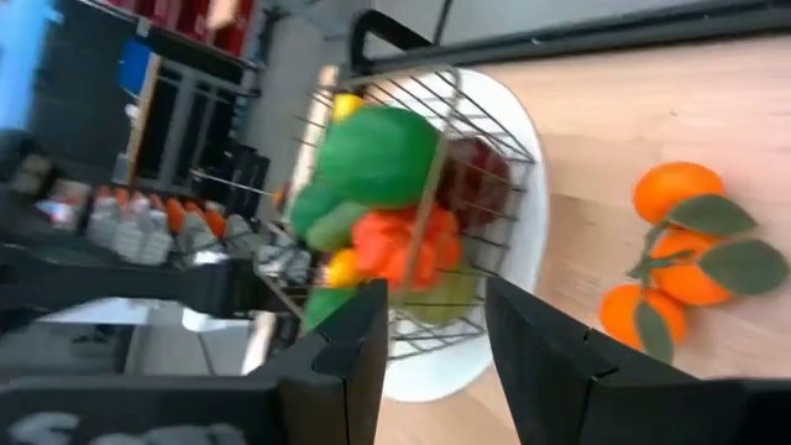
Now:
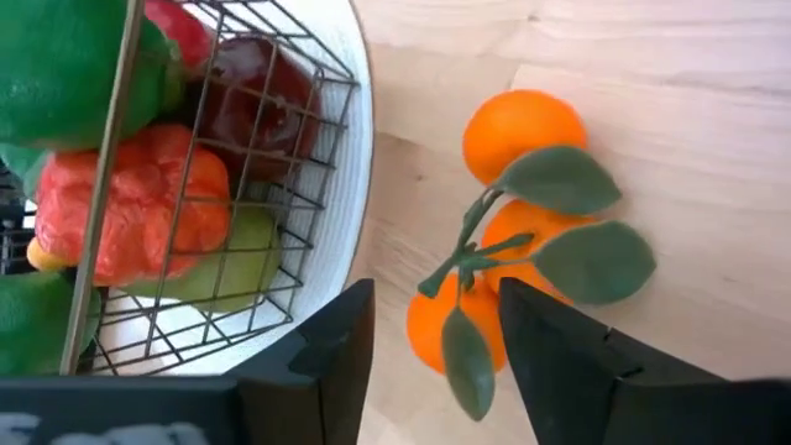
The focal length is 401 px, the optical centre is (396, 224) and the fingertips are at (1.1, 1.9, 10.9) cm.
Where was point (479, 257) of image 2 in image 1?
[660, 260]
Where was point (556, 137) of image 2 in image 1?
[705, 190]
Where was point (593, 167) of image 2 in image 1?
[734, 206]
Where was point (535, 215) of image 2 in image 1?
[694, 238]
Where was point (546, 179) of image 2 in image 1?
[702, 213]
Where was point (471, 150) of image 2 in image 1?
[640, 200]
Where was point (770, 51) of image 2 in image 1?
out of view
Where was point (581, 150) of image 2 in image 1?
[724, 197]
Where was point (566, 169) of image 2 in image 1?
[715, 207]
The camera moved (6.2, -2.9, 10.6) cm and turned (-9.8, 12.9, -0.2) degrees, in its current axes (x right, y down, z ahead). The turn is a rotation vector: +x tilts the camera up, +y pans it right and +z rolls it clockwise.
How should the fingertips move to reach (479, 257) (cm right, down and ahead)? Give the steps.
Match in image 1: (660, 260)
Lens distortion: small
Corrected for the turn = (660, 260) rotated by (9.8, -12.9, 0.2) degrees = (545, 191)
Parallax in x = 545 - 479 = 66 px
Pixels from centre = 545 - 396 = 149 px
Depth = (focal length × move right - pixels from centre × move ahead) / parallax = (401 × 6.2 - 149 × 10.6) / 66 = (2486.2 - 1579.4) / 66 = 906.8 / 66 = 13.7 cm
Right of the camera = (x - centre x) × depth / focal length = (479 - 396) × 13.7 / 401 = 2.8 cm
Down from the camera = (y - centre y) × depth / focal length = (257 - 224) × 13.7 / 401 = 1.1 cm
From the fingertips = (right, down, depth) - fingertips = (2.8, 1.1, 13.7) - (1.1, 1.9, 10.9) = (1.7, -0.8, 2.8) cm
Between the fingers? no
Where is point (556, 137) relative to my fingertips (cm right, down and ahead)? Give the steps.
Match in image 1: (705, 190)
Lens distortion: small, but the parallax is too slight for a reliable depth
Depth ≈ 13.5 cm
Right of the camera = (x - centre x) × depth / focal length = (556 - 396) × 13.5 / 401 = 5.4 cm
Down from the camera = (y - centre y) × depth / focal length = (137 - 224) × 13.5 / 401 = -2.9 cm
From the fingertips = (right, down, depth) - fingertips = (5.4, -2.9, 13.5) - (1.1, 1.9, 10.9) = (4.3, -4.8, 2.6) cm
Between the fingers? no
